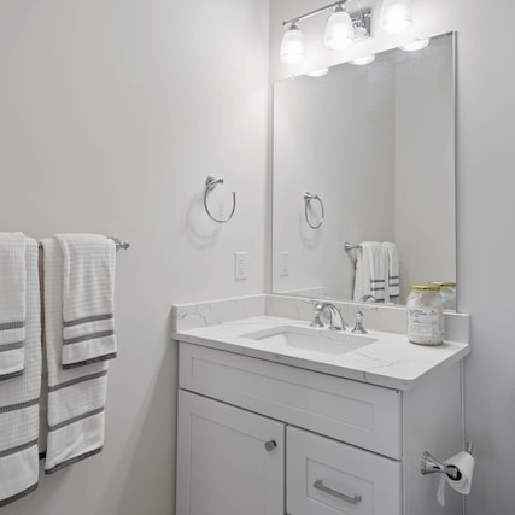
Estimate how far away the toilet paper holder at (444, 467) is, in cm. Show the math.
Opposite edges: (420, 470), (473, 458)
Physical span ≈ 14.9 cm
Apparent span = sqrt((473 - 420)^2 + (470 - 458)^2) = 54 px
Focal length ≈ 420 px
Distance = focal length * physical span / apparent span = 420 * 14.9 / 54 = 115.9 cm
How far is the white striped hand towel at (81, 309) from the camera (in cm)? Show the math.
Opposite edges: (85, 233), (90, 363)
Physical span ≈ 37.5 cm
Apparent span = sqrt((90 - 85)^2 + (363 - 233)^2) = 130 px
Distance = focal length * physical span / apparent span = 420 * 37.5 / 130 = 121.2 cm
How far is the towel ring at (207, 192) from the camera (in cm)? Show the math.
Opposite edges: (219, 177), (219, 224)
Physical span ≈ 19.1 cm
Apparent span = 224 - 177 = 47 px
Distance = focal length * physical span / apparent span = 420 * 19.1 / 47 = 170.7 cm
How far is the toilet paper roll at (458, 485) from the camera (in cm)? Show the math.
Opposite edges: (451, 456), (444, 506)
Physical span ≈ 13.8 cm
Apparent span = sqrt((451 - 444)^2 + (506 - 456)^2) = 50 px
Distance = focal length * physical span / apparent span = 420 * 13.8 / 50 = 115.9 cm
